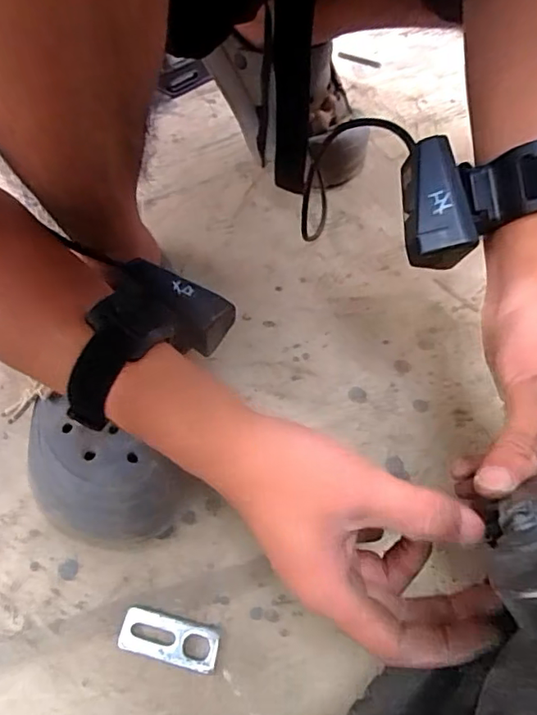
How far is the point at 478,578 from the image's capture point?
34.8 centimetres

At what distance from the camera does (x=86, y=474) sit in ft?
1.034

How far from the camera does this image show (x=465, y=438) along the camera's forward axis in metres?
0.411

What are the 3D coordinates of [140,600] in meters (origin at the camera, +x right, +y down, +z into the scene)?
(-0.083, 0.154, 0.326)

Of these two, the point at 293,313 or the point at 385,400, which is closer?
the point at 385,400

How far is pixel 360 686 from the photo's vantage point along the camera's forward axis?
0.315 meters

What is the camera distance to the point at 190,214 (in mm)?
537

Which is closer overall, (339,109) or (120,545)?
(120,545)

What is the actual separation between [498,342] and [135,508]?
0.226 m

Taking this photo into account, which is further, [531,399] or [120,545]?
[120,545]

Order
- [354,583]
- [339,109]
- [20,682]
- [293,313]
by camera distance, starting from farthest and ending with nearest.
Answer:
[339,109] → [293,313] → [20,682] → [354,583]

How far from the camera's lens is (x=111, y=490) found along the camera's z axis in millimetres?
311

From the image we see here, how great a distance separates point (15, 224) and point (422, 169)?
223 millimetres

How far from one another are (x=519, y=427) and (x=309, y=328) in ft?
0.727

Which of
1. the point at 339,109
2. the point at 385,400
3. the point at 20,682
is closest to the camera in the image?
the point at 20,682

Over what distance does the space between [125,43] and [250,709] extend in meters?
0.340

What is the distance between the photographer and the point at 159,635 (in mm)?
317

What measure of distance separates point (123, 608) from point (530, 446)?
248 millimetres

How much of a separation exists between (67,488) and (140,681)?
12.0 centimetres

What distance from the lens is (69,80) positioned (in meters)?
0.183

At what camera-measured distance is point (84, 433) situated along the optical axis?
1.090 feet

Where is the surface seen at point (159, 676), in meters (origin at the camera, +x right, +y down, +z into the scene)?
(-0.066, 0.188, 0.306)

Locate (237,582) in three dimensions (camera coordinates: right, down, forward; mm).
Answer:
(-23, 145, 341)
